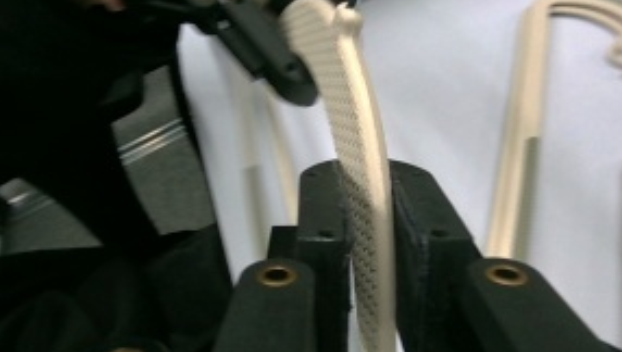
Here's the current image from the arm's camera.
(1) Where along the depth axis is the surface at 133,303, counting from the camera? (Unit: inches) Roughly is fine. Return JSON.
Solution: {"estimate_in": 14}
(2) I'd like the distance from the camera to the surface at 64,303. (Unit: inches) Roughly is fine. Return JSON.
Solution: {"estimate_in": 13}
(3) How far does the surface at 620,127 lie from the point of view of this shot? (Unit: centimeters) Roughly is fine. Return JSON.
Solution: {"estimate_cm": 24}
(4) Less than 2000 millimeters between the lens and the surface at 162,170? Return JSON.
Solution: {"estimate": true}
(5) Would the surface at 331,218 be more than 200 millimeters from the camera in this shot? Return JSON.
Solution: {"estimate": false}
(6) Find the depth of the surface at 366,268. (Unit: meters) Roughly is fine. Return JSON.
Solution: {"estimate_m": 0.10}
